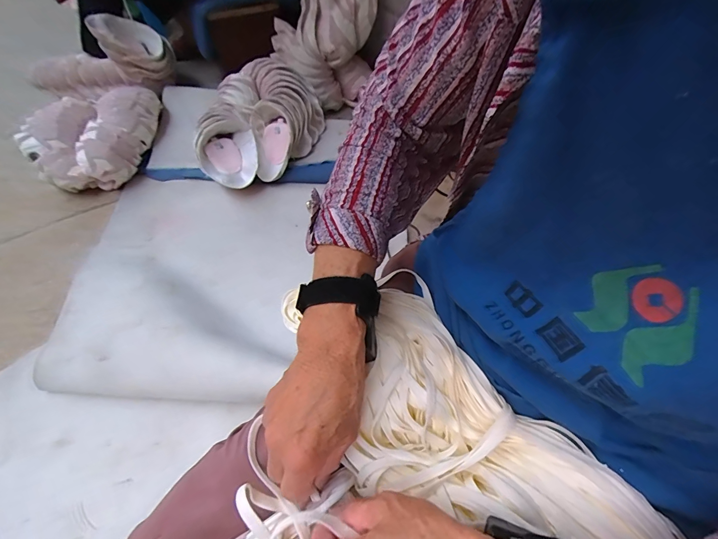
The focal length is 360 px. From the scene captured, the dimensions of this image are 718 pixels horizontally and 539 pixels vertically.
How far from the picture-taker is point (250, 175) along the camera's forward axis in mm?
1012

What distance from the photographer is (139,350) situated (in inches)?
25.91

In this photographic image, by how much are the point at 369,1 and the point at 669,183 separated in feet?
3.905

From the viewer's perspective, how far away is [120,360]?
0.670 m

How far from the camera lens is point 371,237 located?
287 millimetres

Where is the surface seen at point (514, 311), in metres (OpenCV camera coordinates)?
(0.121, 0.033, 0.282)

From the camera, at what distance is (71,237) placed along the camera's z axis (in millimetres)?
1018

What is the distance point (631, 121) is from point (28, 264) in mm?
1250

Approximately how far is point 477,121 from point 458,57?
0.048m

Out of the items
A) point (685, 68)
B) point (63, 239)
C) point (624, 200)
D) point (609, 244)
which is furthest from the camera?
point (63, 239)

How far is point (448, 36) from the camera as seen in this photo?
235 mm

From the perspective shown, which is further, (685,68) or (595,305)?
(595,305)

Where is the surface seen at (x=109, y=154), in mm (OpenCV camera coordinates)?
(-717, -331, 1042)

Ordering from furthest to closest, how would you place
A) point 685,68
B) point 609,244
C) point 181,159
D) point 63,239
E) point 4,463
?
point 181,159 → point 63,239 → point 4,463 → point 609,244 → point 685,68

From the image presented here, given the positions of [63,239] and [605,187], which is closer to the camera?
[605,187]

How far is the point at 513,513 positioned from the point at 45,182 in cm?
142.5

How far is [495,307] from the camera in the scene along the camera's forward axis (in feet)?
0.964

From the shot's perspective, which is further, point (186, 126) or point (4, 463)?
point (186, 126)

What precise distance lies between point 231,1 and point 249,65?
353 mm

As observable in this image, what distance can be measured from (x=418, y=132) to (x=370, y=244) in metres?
0.098

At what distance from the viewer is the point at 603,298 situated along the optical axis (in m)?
0.231

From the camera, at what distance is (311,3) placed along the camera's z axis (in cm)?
111.5

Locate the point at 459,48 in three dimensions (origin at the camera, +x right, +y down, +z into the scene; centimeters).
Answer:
(6.5, -14.2, 23.4)
